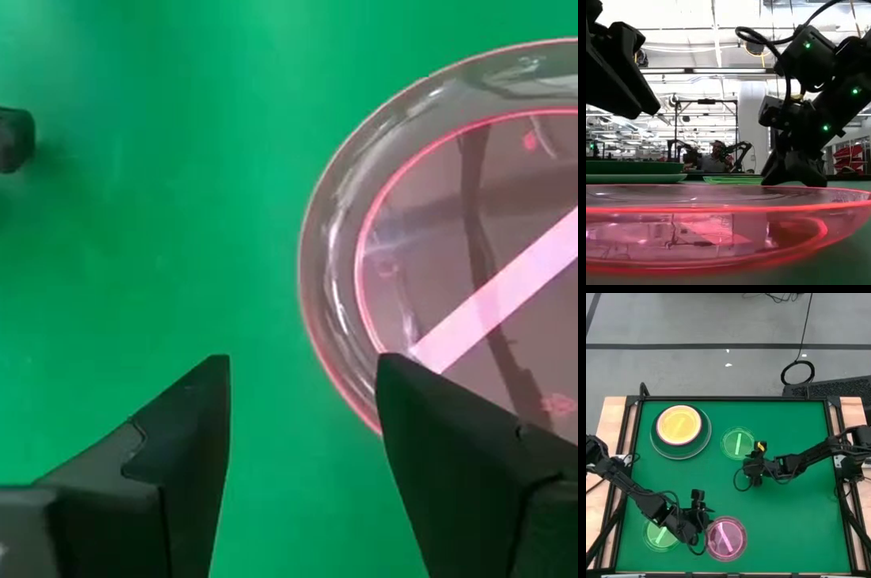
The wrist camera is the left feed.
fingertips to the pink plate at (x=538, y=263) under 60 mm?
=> Nope.
